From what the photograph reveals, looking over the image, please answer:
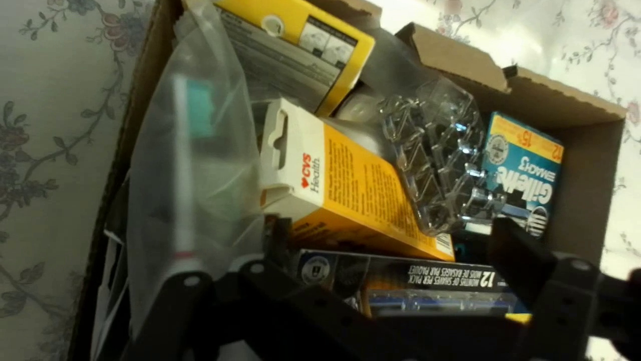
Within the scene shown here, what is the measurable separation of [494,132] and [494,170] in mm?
25

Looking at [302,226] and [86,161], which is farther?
[86,161]

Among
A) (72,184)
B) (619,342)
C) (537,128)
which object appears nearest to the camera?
(619,342)

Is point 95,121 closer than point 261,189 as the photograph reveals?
No

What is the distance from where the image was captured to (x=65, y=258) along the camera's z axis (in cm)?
21.3

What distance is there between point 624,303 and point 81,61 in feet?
0.916

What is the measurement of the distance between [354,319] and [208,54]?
110mm

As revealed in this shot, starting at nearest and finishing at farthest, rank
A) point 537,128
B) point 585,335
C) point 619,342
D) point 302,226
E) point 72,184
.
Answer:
point 585,335, point 619,342, point 302,226, point 72,184, point 537,128

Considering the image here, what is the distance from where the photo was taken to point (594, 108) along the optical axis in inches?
9.67

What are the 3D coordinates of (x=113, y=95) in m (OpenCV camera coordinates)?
(-0.127, -0.053, 0.224)

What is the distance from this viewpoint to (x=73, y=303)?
21.4 centimetres

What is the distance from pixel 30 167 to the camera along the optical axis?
20.8cm

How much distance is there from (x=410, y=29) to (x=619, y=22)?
12.38 inches

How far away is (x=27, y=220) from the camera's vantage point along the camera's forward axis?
0.680 feet

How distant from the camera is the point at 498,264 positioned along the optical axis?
0.496 feet

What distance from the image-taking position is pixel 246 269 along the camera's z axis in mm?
112

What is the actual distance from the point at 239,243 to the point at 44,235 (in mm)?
152

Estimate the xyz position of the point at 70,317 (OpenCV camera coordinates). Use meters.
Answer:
(-0.146, 0.078, 0.213)

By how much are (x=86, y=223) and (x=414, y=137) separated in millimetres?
199

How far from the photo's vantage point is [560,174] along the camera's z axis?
0.911 ft

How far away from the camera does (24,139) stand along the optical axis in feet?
0.681

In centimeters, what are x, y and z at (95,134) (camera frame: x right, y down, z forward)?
(-13.6, -2.9, 22.0)
